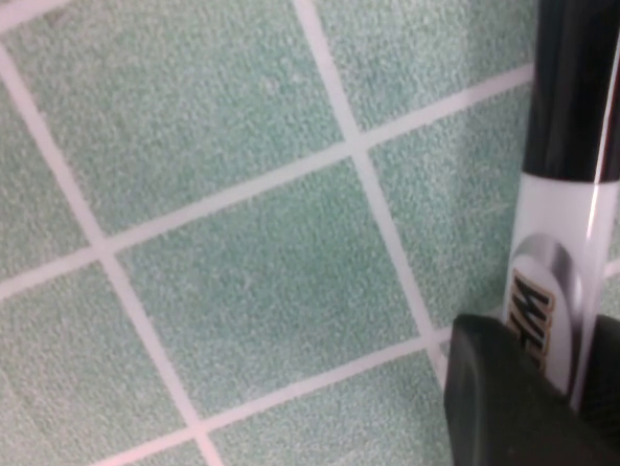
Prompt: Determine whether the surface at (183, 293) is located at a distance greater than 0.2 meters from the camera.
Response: Nope.

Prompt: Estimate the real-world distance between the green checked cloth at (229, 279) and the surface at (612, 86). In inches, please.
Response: 2.5 inches.

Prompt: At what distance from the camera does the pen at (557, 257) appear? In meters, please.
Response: 0.095 meters.

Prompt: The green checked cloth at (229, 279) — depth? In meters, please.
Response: 0.108 meters.

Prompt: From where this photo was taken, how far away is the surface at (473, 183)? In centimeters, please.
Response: 10.6 centimeters.

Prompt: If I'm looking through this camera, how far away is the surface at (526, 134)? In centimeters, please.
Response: 9.8 centimeters.

